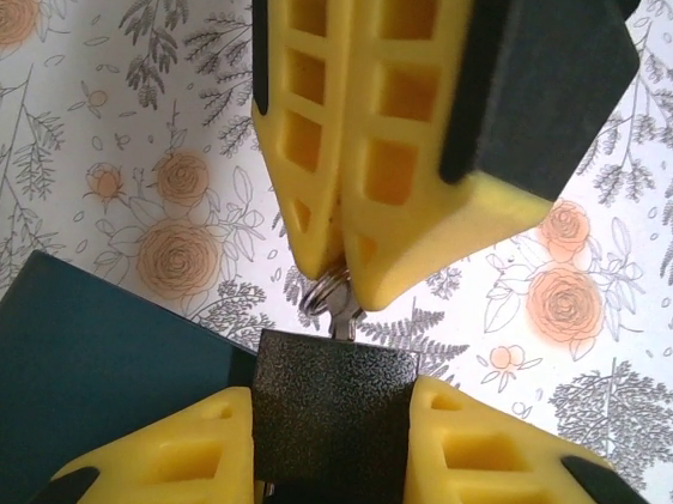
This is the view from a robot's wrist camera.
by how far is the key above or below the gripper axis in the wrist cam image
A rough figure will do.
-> Up 0.02m.
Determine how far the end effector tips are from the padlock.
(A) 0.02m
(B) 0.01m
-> (B) 0.01m
